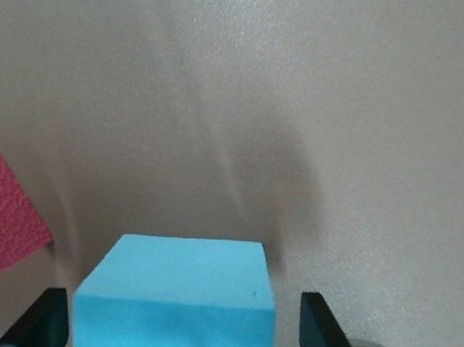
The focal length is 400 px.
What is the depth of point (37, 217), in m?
0.17
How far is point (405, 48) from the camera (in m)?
0.16
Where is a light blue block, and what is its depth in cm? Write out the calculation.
Pixel: (173, 313)
Opposite edges: (73, 318), (273, 318)
Apparent span = 273 - 73 = 200 px
Real span ≈ 6.0 cm
Depth = focal length · real span / apparent span = 400 · 6.0 / 200 = 12.0 cm
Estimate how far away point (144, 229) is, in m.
0.18
